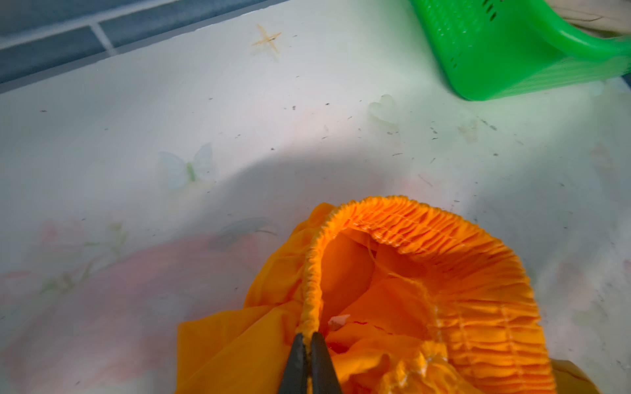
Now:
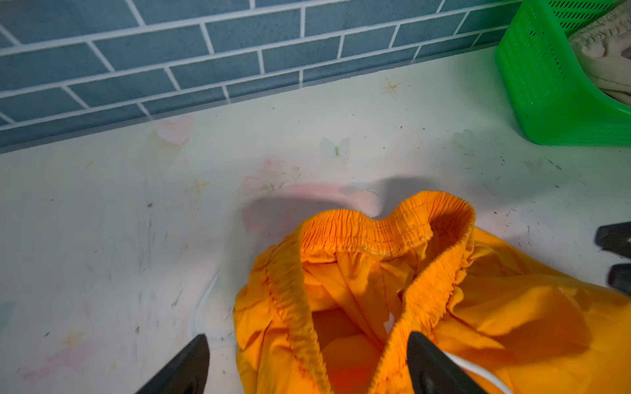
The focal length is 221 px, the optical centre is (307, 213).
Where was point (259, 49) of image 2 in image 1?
out of view
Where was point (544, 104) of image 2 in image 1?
[474, 44]
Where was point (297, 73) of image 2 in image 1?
[87, 31]
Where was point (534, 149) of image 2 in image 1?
[466, 107]
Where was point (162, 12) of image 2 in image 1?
out of view
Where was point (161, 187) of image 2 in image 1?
out of view
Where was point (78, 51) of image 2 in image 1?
out of view
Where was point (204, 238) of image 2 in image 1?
out of view
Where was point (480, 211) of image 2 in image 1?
hidden
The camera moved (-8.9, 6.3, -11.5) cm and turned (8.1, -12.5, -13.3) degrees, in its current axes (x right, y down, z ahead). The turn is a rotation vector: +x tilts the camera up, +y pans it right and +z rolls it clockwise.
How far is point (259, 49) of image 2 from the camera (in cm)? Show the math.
Match in image 1: out of view, so can't triangulate
Depth ~ 30.5 cm
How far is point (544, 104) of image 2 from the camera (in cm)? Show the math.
Match in image 1: (474, 44)
Lens distortion: small, but non-square pixels can throw off triangulation
Depth ~ 30.5 cm
